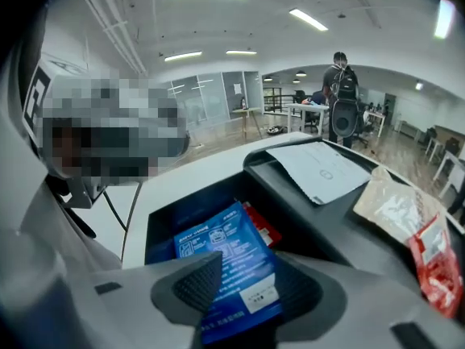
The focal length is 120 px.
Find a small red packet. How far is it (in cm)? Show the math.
Location: (267, 231)
Opposite edges: (246, 213), (277, 243)
Apparent size = √((277 - 246)² + (243 - 213)²) = 43 px
Physical size ≈ 4.6 cm
Depth = focal length × physical size / apparent size = 120 × 4.6 / 43 = 12.8 cm
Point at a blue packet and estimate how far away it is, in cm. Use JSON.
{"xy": [245, 263], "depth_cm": 9.8}
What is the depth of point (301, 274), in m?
0.068
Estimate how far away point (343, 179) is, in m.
0.095
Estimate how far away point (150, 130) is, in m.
0.070
